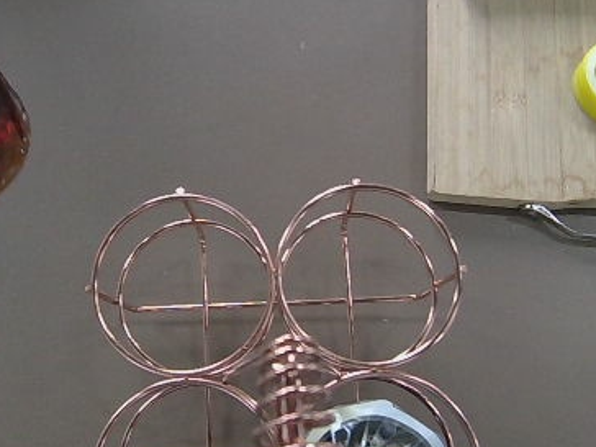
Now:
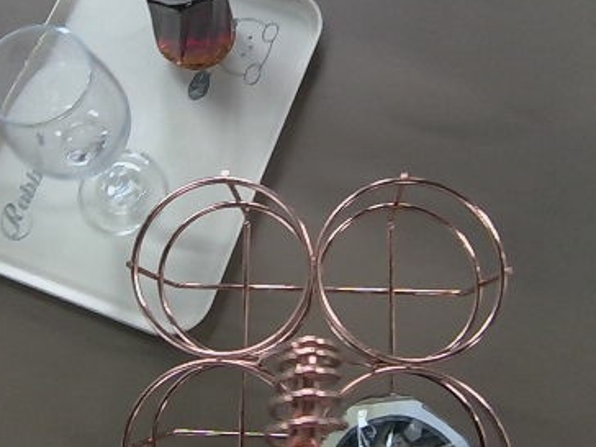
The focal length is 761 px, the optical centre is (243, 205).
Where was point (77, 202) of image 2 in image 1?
out of view
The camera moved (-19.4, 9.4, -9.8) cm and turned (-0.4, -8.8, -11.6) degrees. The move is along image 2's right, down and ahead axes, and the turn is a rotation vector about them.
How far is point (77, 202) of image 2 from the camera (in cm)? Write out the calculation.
Match in image 1: out of view, so can't triangulate
Estimated depth ≈ 59.7 cm
